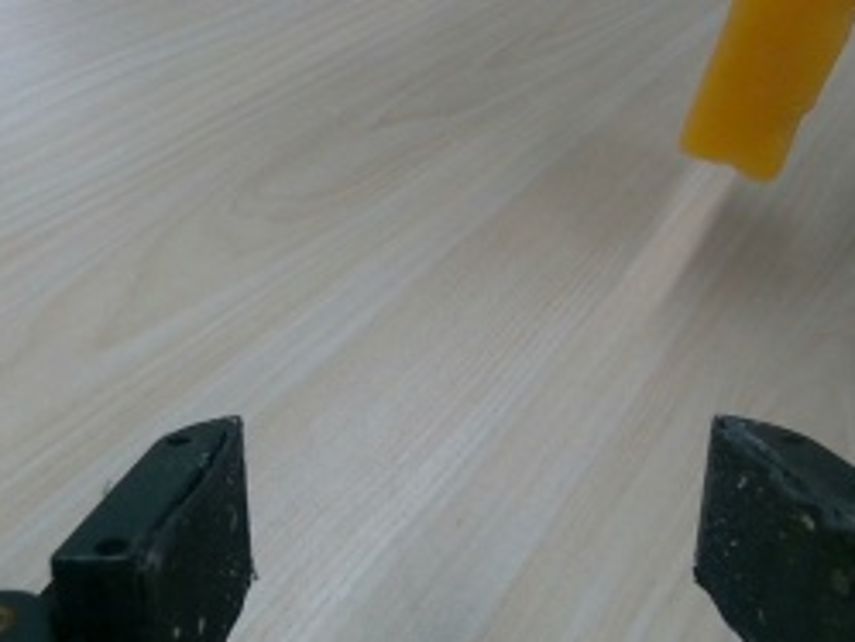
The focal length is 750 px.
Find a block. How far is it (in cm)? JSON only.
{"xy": [767, 80], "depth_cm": 20.0}
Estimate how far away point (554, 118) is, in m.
0.337
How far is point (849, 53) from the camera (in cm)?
42.5
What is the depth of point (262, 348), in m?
0.222
